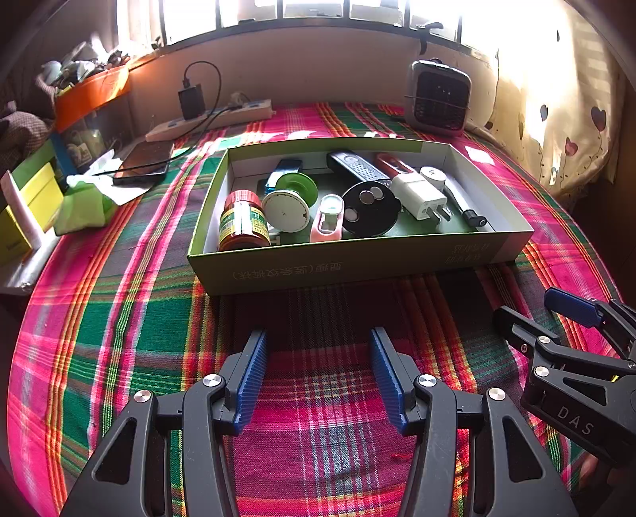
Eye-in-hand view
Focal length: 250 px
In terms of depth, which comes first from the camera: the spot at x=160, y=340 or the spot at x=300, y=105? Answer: spot at x=160, y=340
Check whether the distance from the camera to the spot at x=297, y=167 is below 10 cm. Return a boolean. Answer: false
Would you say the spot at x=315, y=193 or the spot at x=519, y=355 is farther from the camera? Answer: spot at x=315, y=193
